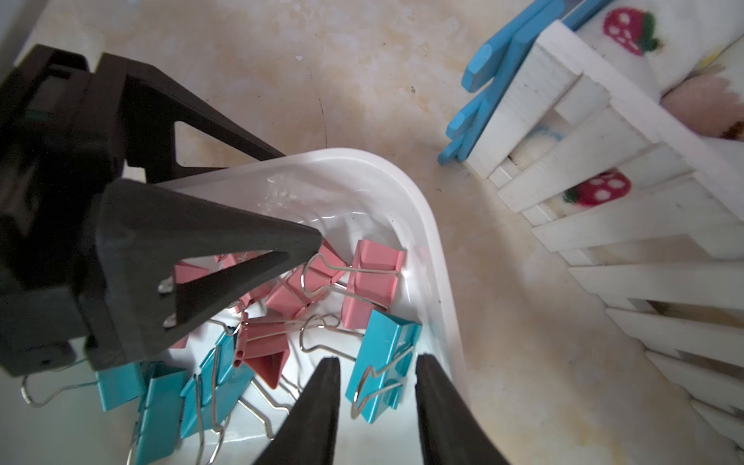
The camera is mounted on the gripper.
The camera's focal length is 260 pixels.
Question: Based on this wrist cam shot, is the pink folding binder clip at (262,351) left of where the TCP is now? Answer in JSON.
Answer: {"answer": true}

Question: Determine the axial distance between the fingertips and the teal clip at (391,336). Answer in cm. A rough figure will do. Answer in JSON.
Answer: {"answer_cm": 4}

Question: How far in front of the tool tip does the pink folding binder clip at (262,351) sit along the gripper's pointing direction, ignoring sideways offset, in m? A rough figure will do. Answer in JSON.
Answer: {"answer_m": 0.04}

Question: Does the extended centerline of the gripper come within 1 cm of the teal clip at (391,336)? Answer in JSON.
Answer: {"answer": false}

